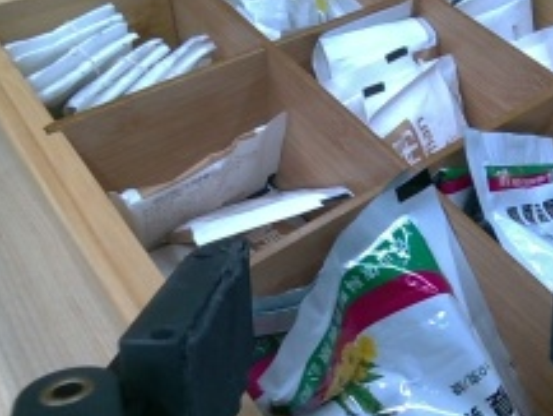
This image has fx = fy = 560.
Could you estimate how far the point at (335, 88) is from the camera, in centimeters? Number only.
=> 18.7
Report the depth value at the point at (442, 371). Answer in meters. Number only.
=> 0.127
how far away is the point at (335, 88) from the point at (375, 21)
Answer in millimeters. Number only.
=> 35
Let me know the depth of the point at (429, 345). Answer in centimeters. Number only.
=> 12.7
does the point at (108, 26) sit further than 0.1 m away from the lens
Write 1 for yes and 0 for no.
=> 1
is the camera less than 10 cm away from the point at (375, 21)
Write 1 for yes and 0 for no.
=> 0
